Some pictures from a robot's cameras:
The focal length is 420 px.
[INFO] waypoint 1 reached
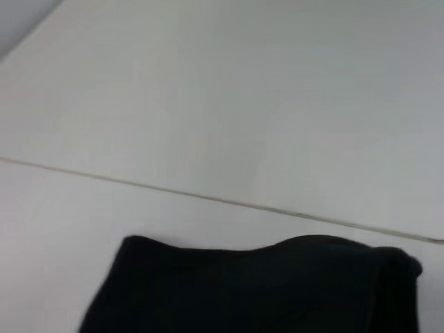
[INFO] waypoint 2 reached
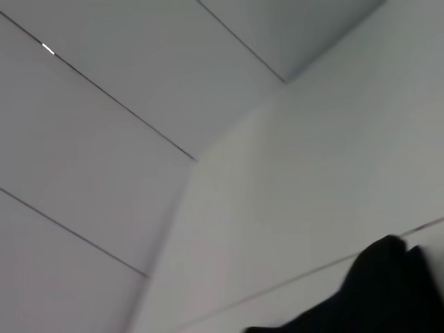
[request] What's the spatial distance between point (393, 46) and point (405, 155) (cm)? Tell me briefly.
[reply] The Euclidean distance from point (393, 46) to point (405, 155) measures 28.1 cm.
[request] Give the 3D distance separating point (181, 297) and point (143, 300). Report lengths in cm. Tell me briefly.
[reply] The distance separating point (181, 297) and point (143, 300) is roughly 20.7 cm.
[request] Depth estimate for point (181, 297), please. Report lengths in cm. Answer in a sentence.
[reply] From the viewpoint of this photo, point (181, 297) is 80.4 cm away.
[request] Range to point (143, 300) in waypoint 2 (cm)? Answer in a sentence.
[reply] Point (143, 300) in waypoint 2 has a depth from the camera of 97.2 cm.
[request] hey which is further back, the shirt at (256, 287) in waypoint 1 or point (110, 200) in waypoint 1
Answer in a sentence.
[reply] Of the shirt at (256, 287) in waypoint 1 and point (110, 200) in waypoint 1, the one with the larger depth is point (110, 200) in waypoint 1.
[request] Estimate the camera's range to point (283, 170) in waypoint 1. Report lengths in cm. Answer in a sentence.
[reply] In camera coordinates, point (283, 170) in waypoint 1 has a depth of 42.6 cm.
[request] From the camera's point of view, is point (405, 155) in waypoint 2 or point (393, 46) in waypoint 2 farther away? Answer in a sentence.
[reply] From the camera's viewpoint, the farther of point (393, 46) in waypoint 2 and point (405, 155) in waypoint 2 is point (393, 46) in waypoint 2.
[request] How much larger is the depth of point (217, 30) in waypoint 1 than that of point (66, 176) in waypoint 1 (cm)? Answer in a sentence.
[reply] Point (217, 30) in waypoint 1 is more remote from the camera than point (66, 176) in waypoint 1 by 14.3 cm.
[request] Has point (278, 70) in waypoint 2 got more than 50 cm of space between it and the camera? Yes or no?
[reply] Yes
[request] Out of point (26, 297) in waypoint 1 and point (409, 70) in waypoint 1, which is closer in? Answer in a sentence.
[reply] Comparing point (26, 297) in waypoint 1 and point (409, 70) in waypoint 1, the smaller distance from the camera belongs to point (26, 297) in waypoint 1.
